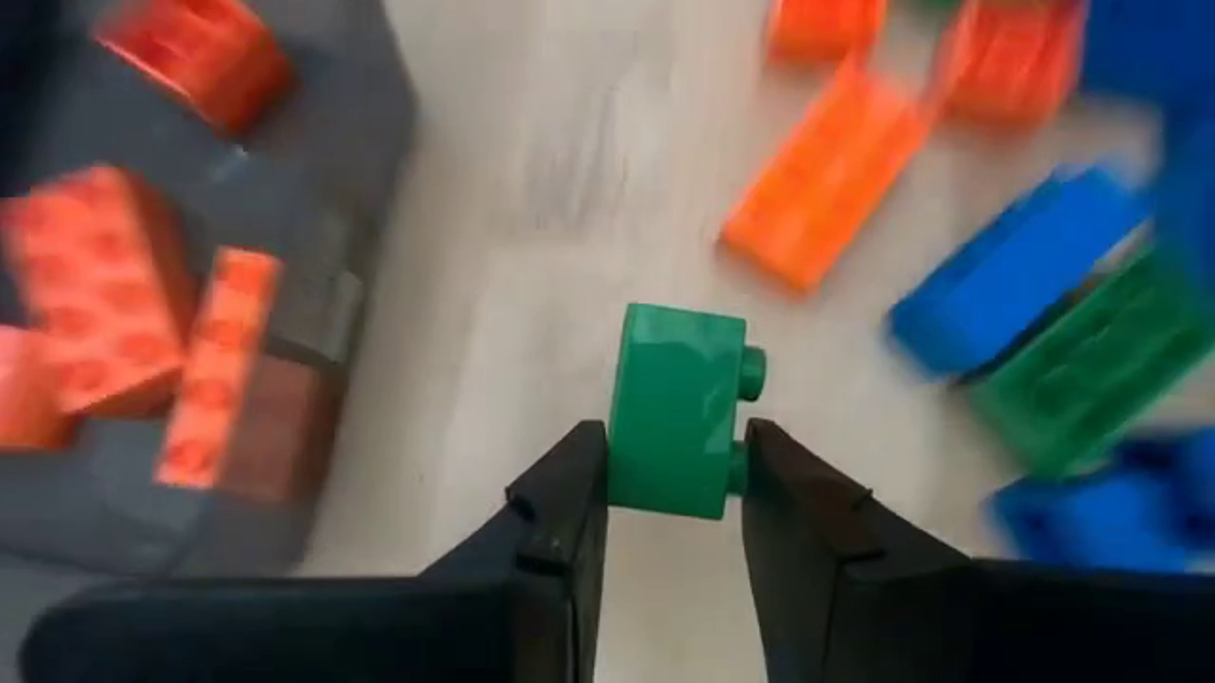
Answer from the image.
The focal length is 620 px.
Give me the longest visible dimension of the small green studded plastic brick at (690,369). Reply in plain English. Around 1.2 inches long.
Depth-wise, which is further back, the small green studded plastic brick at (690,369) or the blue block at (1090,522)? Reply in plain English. The blue block is the farther one.
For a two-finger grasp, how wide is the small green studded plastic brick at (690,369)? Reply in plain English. 0.7 inches wide.
